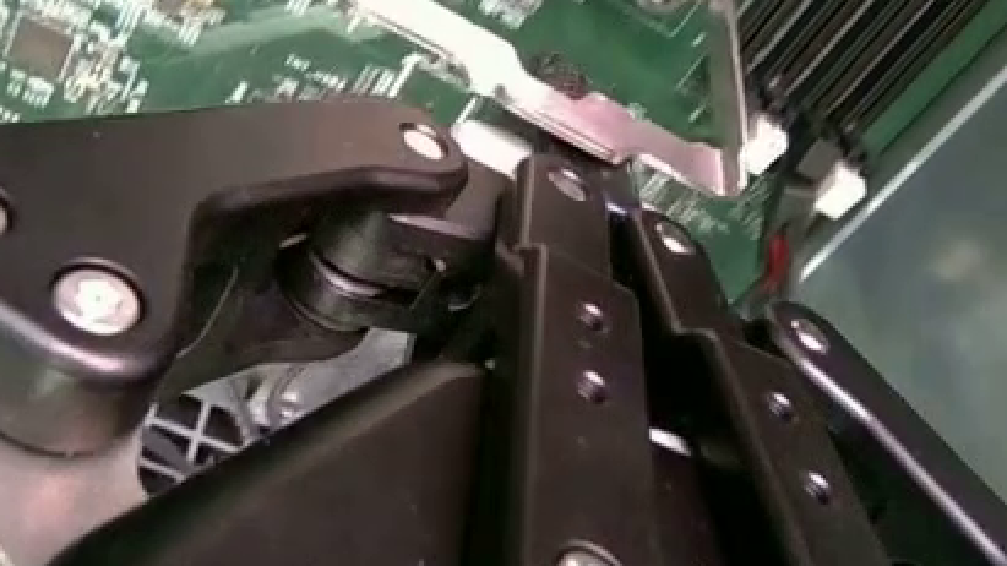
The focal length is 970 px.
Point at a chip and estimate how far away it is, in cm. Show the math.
Position in the image: (42, 47)
Edge pixels: (11, 39), (67, 58)
Size in pixels = √((67 - 11)² + (58 - 39)²) = 59 px
Actual size ≈ 1.1 cm
Distance = focal length · actual size / size in pixels = 970 · 1.1 / 59 = 18.1 cm
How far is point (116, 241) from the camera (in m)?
0.078
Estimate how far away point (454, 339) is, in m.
0.112
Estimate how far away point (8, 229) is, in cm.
7.4
